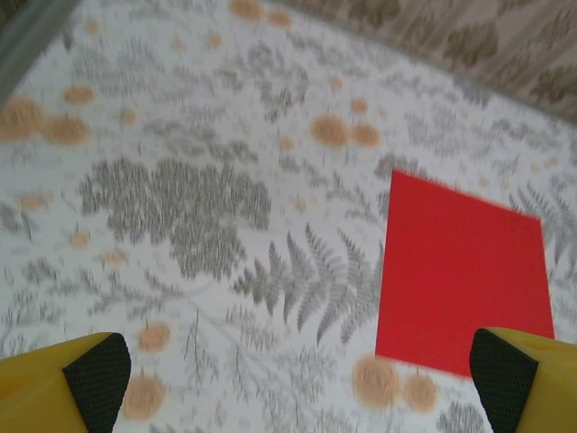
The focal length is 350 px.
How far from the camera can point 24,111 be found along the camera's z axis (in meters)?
0.29

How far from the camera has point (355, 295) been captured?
1.000 feet

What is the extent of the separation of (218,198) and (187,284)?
0.08m

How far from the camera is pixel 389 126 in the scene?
0.39 meters

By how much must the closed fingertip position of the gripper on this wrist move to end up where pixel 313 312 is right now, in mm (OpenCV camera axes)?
(16, 44, 196)

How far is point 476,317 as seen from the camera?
328mm

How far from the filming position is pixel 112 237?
271mm

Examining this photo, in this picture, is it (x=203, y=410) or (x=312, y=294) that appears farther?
(x=312, y=294)

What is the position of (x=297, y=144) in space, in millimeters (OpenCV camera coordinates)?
(5, -72, 348)

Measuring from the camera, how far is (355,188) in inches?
13.68

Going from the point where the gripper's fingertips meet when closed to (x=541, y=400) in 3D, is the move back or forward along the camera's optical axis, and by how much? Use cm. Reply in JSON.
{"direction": "back", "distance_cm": 2.5}

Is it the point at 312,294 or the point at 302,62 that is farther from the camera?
the point at 302,62

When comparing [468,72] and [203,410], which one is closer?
[203,410]

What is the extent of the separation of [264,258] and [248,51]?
0.23 metres

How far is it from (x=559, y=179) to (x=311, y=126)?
1.064ft

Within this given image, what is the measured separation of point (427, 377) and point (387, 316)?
0.195 ft

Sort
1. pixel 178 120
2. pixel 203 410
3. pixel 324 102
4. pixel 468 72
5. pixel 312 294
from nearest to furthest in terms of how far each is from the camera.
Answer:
pixel 203 410 → pixel 312 294 → pixel 178 120 → pixel 324 102 → pixel 468 72

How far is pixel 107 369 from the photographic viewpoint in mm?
85

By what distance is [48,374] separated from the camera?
0.226 ft

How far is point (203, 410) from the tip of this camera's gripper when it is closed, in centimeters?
19.1

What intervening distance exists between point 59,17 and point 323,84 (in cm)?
26.6

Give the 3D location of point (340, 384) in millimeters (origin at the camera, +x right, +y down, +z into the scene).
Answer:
(38, 131, 273)

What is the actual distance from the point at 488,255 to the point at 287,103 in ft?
0.85

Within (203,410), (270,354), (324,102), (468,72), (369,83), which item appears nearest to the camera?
(203,410)

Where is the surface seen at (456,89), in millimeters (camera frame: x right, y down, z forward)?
(210, -162, 444)

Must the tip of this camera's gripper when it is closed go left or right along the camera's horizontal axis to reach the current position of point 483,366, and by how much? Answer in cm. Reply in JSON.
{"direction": "right", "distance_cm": 4.7}

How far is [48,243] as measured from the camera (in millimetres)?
257
